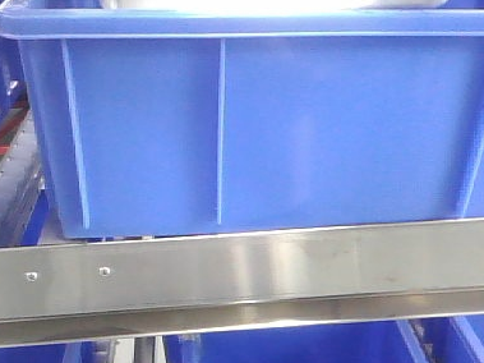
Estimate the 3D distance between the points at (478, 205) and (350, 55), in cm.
16.9
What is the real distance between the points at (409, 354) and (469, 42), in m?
0.599
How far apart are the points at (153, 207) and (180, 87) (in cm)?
9.5
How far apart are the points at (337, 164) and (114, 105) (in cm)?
16.6
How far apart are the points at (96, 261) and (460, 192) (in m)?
0.291
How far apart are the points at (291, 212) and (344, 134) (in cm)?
7.4
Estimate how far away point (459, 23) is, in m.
0.411
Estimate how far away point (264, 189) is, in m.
0.478
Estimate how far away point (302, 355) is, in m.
1.059
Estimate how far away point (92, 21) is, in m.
0.389
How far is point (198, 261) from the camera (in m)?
0.505
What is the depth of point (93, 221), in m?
0.478
